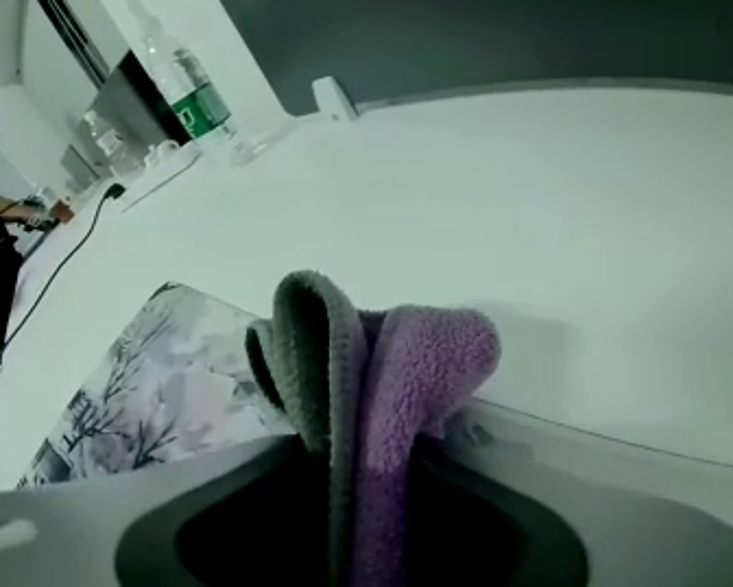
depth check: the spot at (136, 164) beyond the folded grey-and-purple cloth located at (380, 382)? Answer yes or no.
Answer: Yes.
